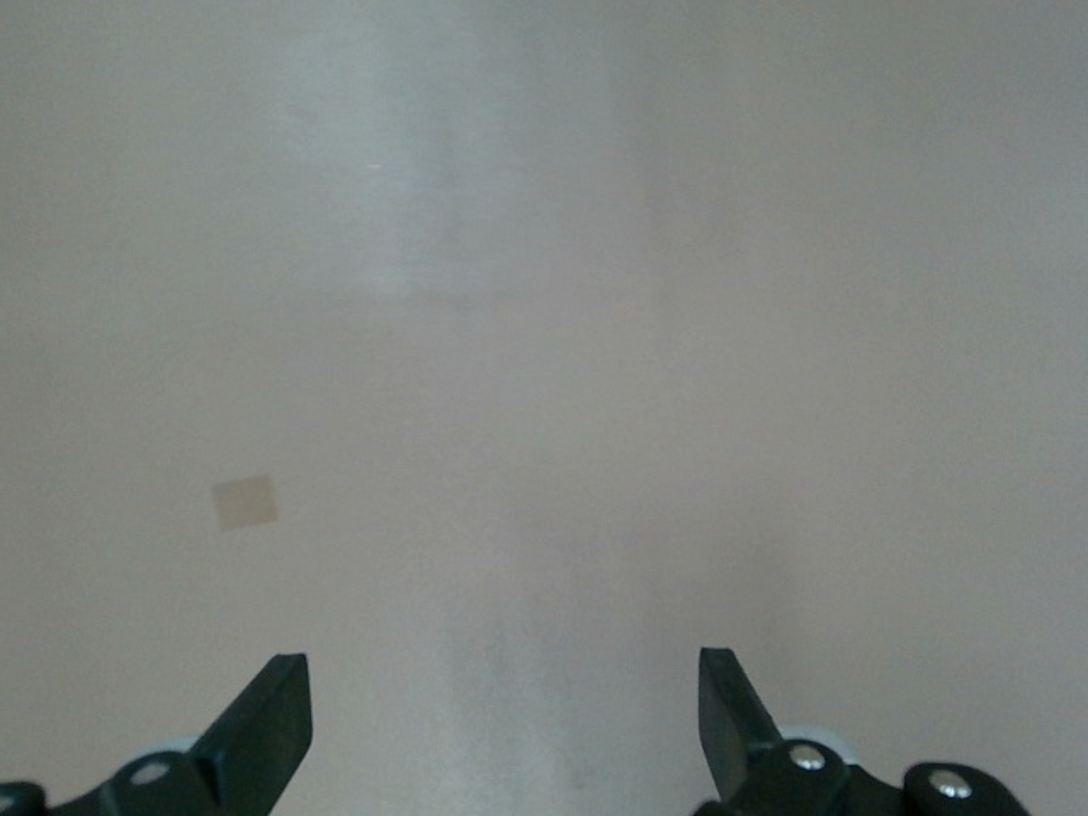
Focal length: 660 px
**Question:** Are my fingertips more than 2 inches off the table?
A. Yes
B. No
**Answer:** A

